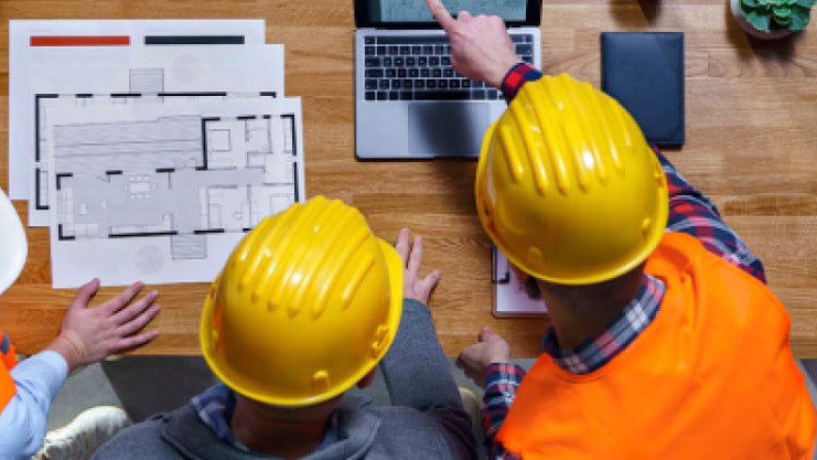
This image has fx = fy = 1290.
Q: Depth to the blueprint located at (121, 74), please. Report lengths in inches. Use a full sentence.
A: The z-distance from the camera to the blueprint located at (121, 74) is 76.0 inches.
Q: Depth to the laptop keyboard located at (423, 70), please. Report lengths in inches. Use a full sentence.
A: The z-distance from the camera to the laptop keyboard located at (423, 70) is 75.7 inches.
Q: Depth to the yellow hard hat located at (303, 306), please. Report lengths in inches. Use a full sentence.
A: The z-distance from the camera to the yellow hard hat located at (303, 306) is 55.4 inches.
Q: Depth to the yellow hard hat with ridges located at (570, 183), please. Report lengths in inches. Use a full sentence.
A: The z-distance from the camera to the yellow hard hat with ridges located at (570, 183) is 57.7 inches.
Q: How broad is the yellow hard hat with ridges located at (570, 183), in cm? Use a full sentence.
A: Edge to edge, the yellow hard hat with ridges located at (570, 183) spans 21.1 centimeters.
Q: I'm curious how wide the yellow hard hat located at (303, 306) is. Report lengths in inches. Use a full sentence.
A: The real-world width of the yellow hard hat located at (303, 306) is close to 9.2 inches.
